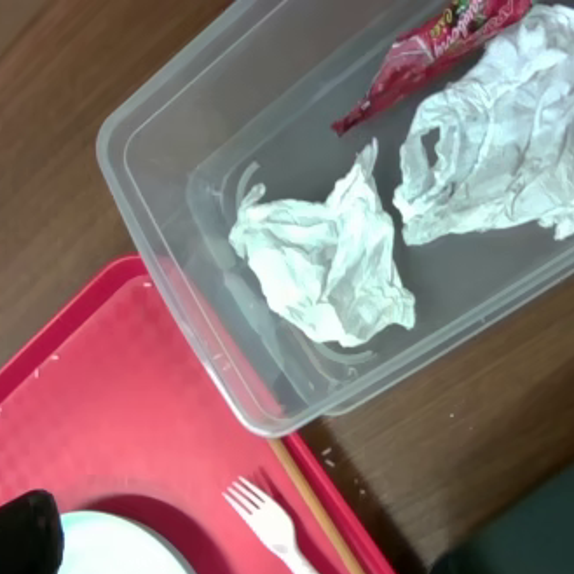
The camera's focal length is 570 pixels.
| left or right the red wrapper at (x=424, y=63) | right |
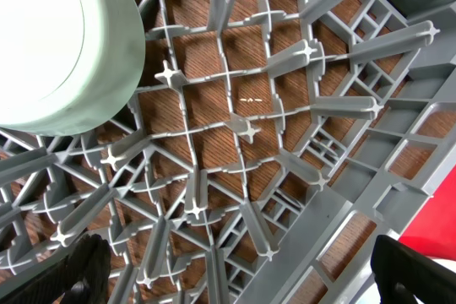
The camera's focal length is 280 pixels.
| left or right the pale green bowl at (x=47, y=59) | left |
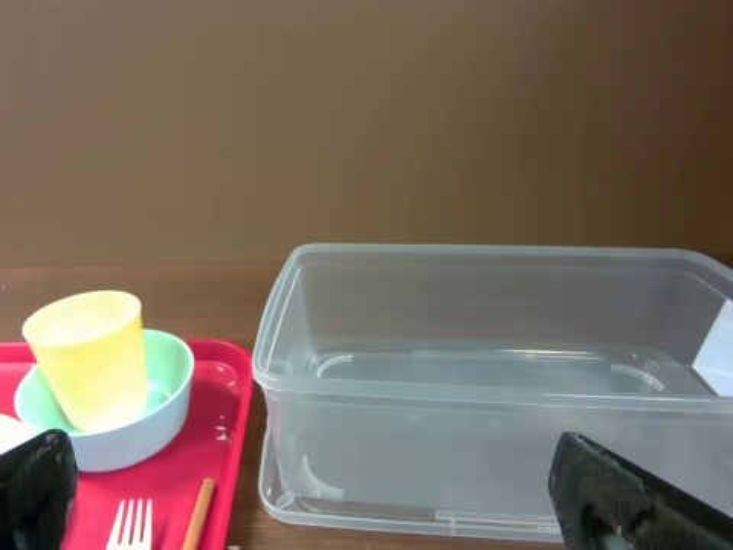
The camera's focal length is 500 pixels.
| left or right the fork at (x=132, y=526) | left |
